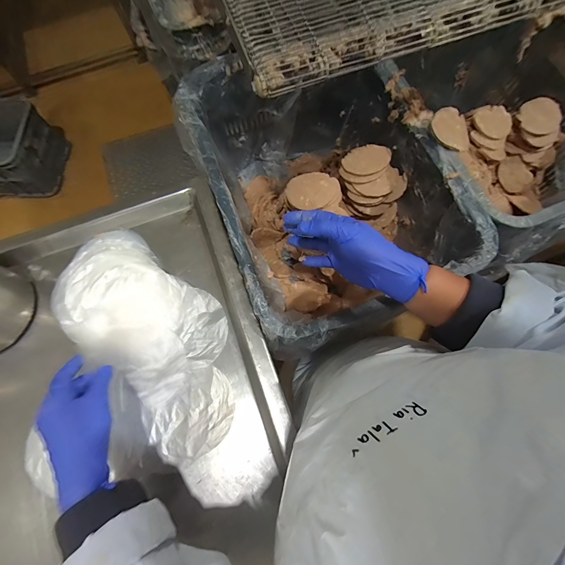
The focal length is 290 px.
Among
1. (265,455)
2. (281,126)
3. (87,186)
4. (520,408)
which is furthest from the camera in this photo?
(87,186)

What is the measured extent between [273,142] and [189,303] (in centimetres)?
48.1

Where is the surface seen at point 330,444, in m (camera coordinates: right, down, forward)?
(0.036, 0.123, 0.222)

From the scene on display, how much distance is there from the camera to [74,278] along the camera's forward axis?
1.444 ft

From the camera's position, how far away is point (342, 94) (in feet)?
2.012

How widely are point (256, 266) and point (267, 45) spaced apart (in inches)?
12.45

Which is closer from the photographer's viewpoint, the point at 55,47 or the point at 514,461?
the point at 514,461

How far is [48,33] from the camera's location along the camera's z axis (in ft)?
5.132

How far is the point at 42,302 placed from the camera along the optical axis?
46.4 centimetres

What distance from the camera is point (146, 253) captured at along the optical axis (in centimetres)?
45.8

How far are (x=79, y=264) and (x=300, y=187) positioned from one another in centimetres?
37.3

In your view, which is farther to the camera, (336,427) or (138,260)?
(138,260)

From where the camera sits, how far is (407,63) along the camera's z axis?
0.693 m

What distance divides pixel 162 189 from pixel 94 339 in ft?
2.837

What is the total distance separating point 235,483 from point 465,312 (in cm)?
35.0

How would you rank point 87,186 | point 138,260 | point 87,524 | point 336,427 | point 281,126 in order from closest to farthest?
point 336,427, point 87,524, point 138,260, point 281,126, point 87,186

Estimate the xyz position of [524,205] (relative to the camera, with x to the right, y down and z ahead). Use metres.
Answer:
(0.485, -0.154, 0.586)

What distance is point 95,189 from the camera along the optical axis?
1.521m

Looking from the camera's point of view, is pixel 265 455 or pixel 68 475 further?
pixel 265 455

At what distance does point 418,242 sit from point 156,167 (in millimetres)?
1039

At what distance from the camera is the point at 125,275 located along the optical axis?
43.9 centimetres

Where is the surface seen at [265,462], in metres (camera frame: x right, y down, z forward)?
(-0.023, 0.237, 0.385)

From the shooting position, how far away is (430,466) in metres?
0.165
